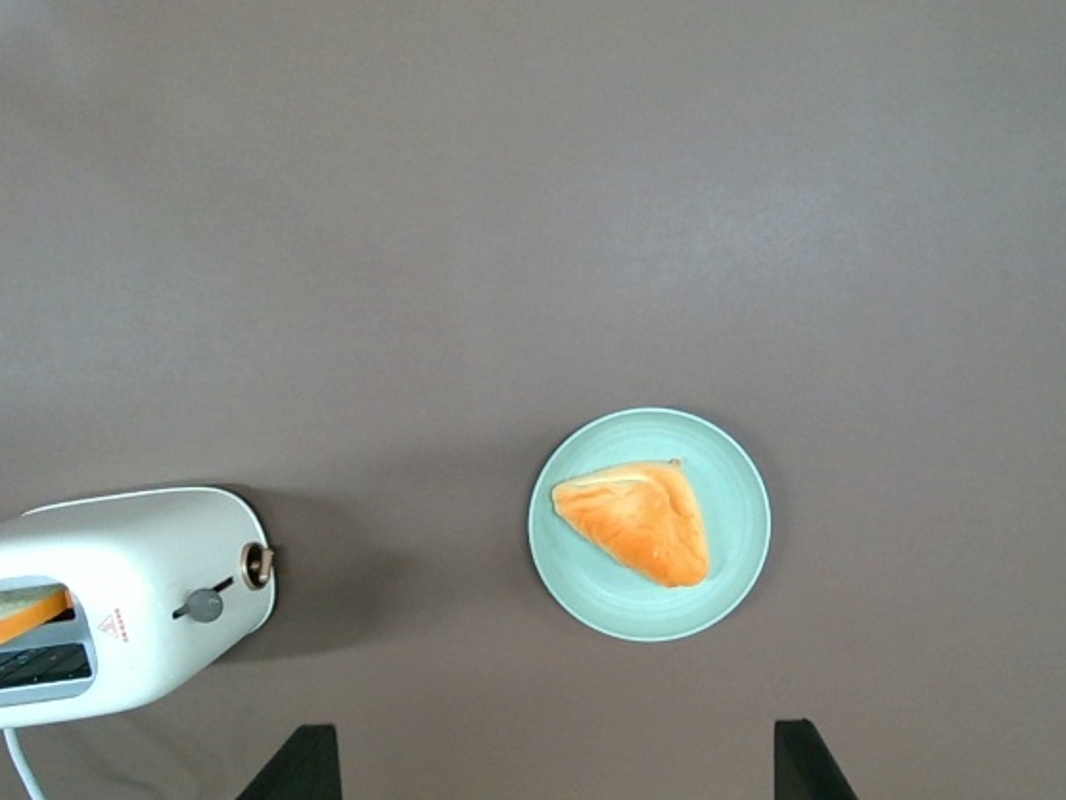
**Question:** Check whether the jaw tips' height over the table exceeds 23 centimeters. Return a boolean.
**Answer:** True.

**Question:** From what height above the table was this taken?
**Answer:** 62 centimeters.

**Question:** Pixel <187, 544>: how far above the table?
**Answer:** 11 centimeters.

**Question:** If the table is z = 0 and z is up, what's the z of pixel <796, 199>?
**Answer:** 0 centimeters.

